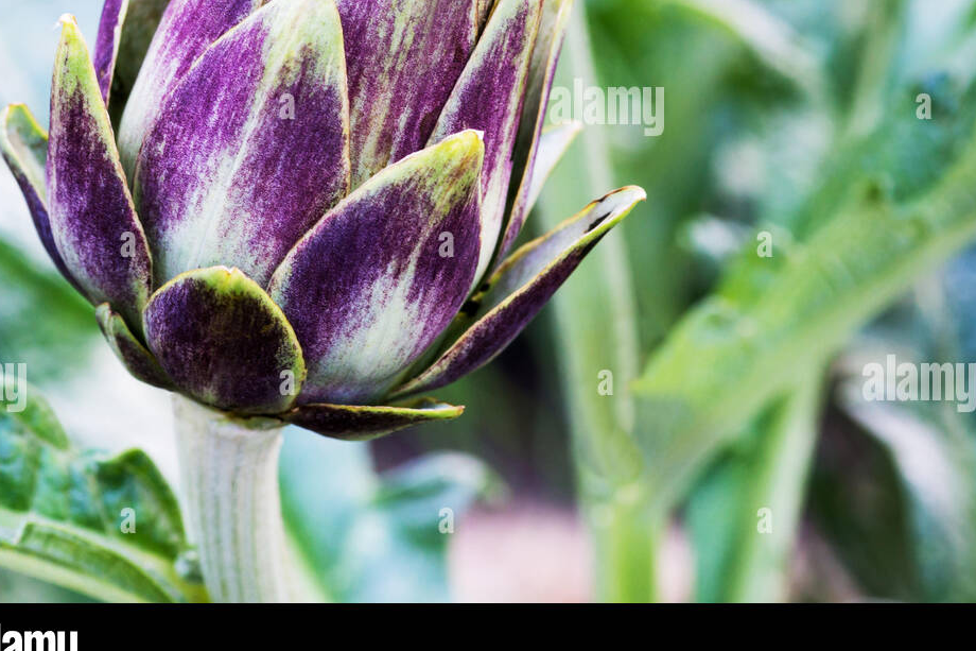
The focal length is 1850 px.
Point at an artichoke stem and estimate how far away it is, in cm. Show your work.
Location: (234, 504)
Edge pixels: (207, 408), (260, 601)
Size in pixels = √((260 - 207)² + (601 - 408)²) = 200 px
Real size ≈ 3.1 cm
Distance from the camera = focal length × real size / size in pixels = 1850 × 3.1 / 200 = 28.7 cm
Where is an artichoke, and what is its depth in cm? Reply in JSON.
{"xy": [321, 112], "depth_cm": 25.5}
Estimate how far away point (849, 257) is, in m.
0.347
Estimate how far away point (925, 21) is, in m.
0.471
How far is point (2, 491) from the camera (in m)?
0.295
